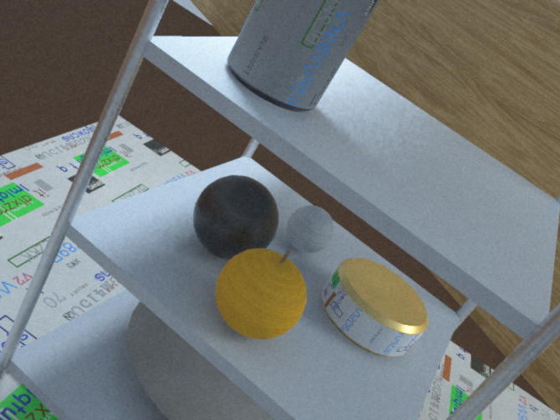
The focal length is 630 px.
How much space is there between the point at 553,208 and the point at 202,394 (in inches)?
13.51

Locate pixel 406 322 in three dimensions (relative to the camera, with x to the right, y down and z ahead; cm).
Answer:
(9.7, 8.7, 48.5)

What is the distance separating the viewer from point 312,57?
14.64 inches

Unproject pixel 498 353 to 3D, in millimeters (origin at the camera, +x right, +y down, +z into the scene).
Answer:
(932, 613, 2722)

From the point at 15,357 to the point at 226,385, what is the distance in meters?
0.193

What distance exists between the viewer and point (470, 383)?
0.847m

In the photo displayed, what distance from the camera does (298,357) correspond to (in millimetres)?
442

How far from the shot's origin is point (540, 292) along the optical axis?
35.6 centimetres

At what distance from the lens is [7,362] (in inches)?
19.36

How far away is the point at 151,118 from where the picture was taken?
286.3 cm

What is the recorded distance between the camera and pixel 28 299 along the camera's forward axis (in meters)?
0.460

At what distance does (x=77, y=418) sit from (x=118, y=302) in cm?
14.8

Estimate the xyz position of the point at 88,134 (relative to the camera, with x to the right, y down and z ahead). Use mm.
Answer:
(-268, -106, 865)

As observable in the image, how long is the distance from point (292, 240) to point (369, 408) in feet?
0.554

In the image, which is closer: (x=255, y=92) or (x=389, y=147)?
(x=255, y=92)

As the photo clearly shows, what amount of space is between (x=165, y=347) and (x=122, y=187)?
283 mm

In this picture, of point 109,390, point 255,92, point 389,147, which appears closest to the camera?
point 255,92

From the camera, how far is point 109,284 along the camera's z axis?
2.099 ft

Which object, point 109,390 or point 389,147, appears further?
point 109,390

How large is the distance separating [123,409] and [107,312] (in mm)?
111

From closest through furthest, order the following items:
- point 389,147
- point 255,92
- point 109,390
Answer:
point 255,92, point 389,147, point 109,390

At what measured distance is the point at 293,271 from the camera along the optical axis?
1.372ft
